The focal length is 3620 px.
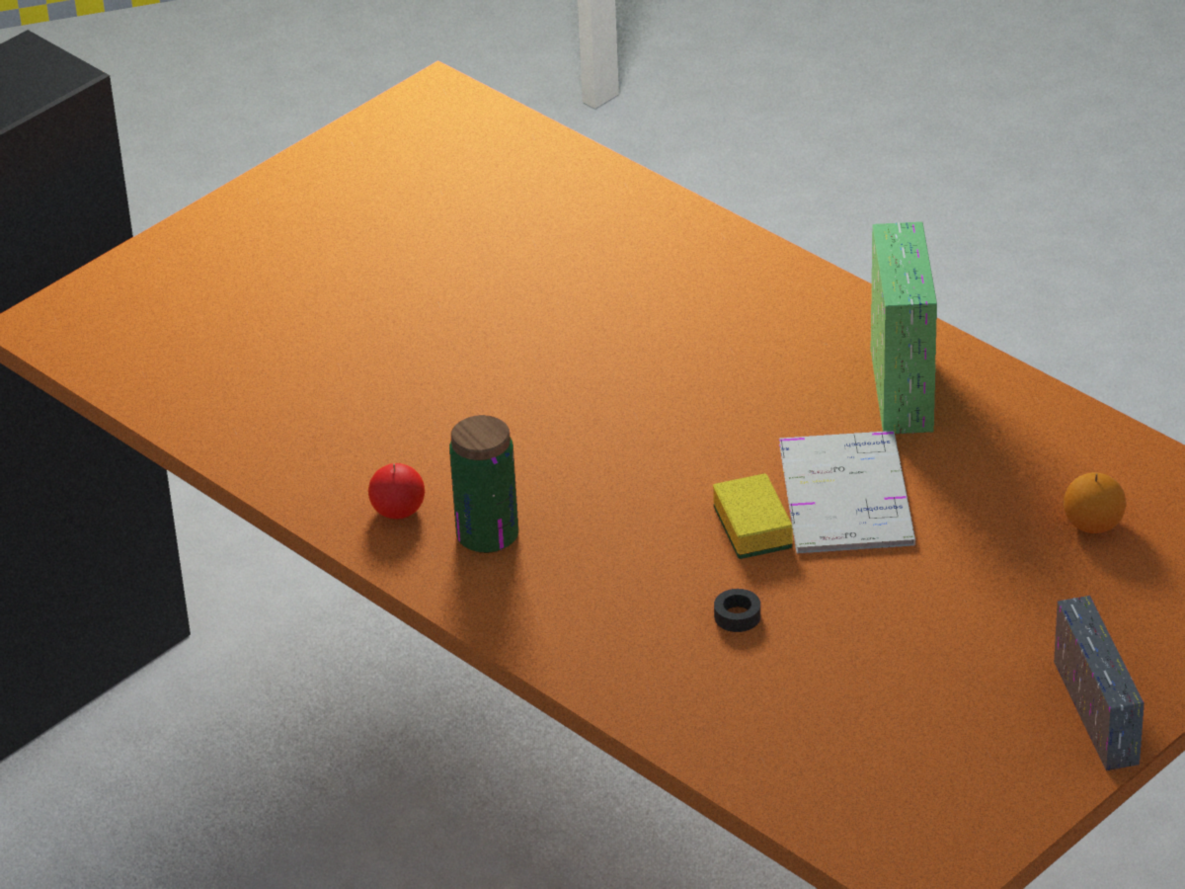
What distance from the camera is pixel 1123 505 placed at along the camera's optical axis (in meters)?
4.123

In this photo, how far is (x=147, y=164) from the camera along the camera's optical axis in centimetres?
633.6

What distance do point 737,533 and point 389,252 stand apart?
74.9 cm

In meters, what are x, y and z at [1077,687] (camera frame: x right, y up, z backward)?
(0.524, -0.263, -3.903)

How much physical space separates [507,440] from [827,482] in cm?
40.0

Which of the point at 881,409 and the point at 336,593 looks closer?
the point at 881,409

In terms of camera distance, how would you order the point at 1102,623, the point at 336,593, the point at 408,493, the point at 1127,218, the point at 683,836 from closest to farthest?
the point at 1102,623 < the point at 408,493 < the point at 683,836 < the point at 336,593 < the point at 1127,218

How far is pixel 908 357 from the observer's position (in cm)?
423.2

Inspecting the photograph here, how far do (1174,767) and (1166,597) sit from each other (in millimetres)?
1067

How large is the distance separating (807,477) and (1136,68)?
2.440m

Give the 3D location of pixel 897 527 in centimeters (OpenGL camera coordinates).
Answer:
(35.0, -9.6, -415.6)

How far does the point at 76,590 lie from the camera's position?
513.2cm

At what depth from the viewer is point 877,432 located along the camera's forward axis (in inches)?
169.04

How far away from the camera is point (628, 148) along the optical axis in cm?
631.8

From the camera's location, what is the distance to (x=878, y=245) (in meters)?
4.277

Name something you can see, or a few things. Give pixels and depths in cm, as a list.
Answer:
- box (904, 327): 420.4 cm

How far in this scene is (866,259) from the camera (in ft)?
19.811

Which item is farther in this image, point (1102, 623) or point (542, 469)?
point (542, 469)
